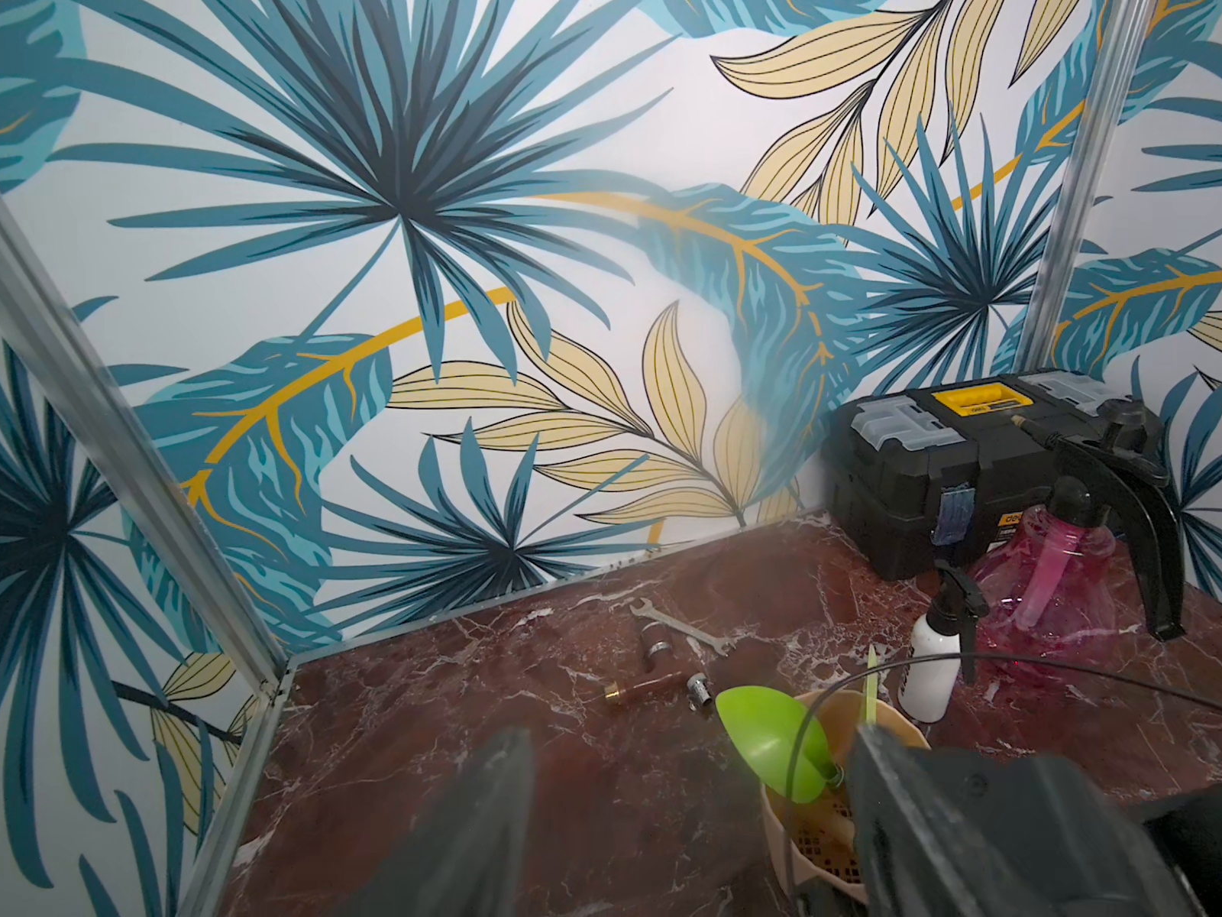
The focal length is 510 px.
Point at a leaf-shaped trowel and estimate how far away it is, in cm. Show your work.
Pixel: (761, 714)
Edge pixels: (747, 762), (804, 718)
Size in the image = √((804 - 747)² + (762 - 718)²) = 72 px
True size ≈ 5.8 cm
Distance from the camera = focal length · true size / size in the image = 510 · 5.8 / 72 = 41.1 cm
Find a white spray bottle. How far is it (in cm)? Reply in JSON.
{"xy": [945, 628], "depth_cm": 49.0}
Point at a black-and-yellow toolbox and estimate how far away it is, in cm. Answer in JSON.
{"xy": [940, 475], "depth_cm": 62.2}
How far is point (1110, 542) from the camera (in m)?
0.499
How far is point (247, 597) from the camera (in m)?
0.616
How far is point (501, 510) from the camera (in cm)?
68.4
